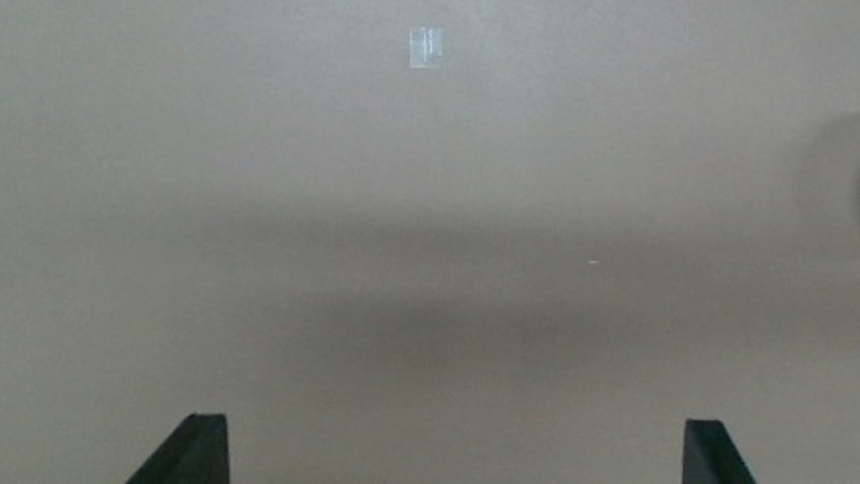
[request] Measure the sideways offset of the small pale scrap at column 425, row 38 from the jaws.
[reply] 5.3 centimetres left, roughly.
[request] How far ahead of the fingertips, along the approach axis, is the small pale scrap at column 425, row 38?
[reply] 43.0 centimetres from the fingertips.
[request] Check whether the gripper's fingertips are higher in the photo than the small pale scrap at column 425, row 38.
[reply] No.
